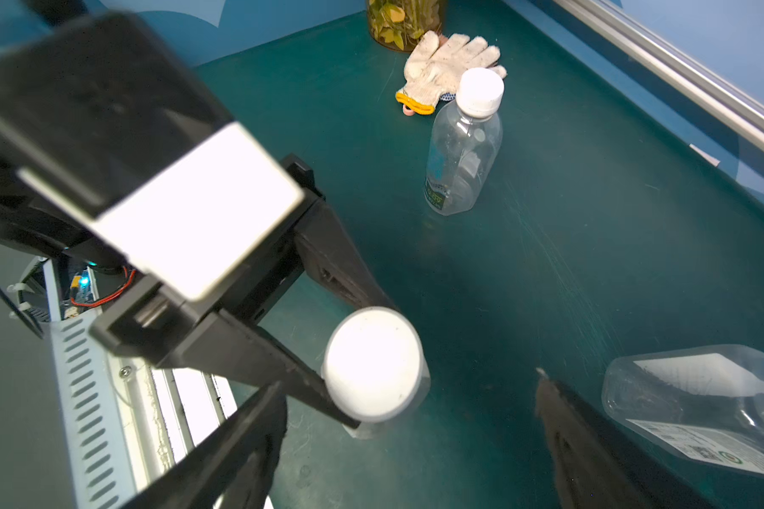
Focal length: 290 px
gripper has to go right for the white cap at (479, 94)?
yes

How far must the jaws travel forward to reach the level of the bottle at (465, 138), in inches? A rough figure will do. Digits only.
9

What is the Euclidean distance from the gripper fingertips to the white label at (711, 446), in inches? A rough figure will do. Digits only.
11

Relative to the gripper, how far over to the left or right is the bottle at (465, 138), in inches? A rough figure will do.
right by 2

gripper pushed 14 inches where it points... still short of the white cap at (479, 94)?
no

